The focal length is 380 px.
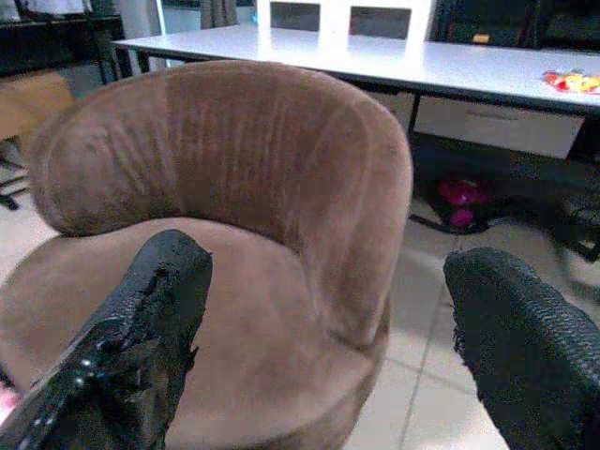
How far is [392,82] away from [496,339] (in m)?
0.87

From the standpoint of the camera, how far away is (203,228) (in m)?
0.94

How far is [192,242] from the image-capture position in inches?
3.80

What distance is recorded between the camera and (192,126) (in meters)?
0.90

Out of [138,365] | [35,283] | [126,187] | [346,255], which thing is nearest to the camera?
[138,365]

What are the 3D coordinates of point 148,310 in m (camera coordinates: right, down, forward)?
(-0.028, 0.016, 0.069)

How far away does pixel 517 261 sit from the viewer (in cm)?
8.8

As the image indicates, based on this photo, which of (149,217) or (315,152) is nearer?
(315,152)

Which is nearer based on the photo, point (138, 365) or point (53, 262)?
point (138, 365)

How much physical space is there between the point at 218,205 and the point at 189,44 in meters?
0.58

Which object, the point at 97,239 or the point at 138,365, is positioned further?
the point at 97,239

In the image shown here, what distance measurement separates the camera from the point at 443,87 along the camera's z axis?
32.35 inches

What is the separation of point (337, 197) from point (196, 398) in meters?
0.39

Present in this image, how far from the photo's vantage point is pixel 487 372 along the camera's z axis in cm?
8.5

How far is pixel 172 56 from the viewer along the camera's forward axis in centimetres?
110.9

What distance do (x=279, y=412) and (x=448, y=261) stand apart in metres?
0.55

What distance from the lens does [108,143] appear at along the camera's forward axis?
34.58 inches

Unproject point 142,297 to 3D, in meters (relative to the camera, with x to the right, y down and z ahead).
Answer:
(-0.029, 0.014, 0.070)

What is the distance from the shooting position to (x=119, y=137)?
0.89 m

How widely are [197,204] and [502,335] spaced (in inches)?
36.96

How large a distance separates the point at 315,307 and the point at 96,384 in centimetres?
65.5

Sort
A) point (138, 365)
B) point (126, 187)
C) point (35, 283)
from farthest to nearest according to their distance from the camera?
point (126, 187) > point (35, 283) > point (138, 365)

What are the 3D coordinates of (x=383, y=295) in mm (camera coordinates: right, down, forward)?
(125, 111, 581)
